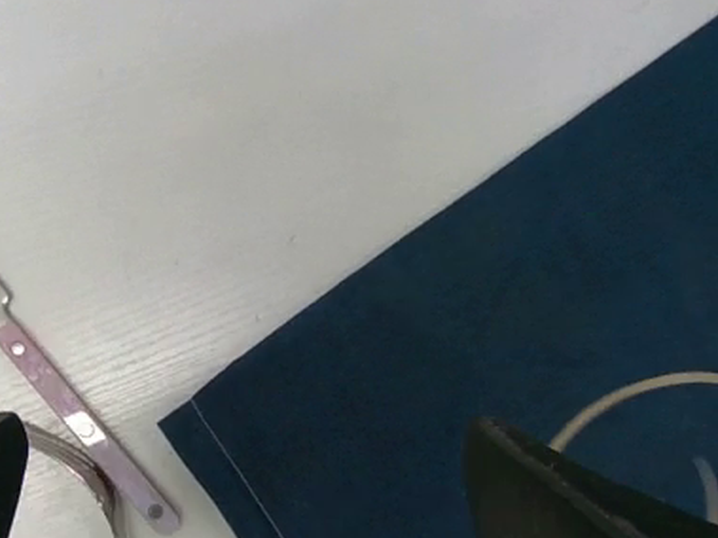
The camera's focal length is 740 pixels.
If the cloth at (654,294) must leave the photo by the nearest side, which way does it travel, left or right?

right

Which way should the wrist camera pan, left or right, to bring the cloth at (654,294) to the middle of the image?

right

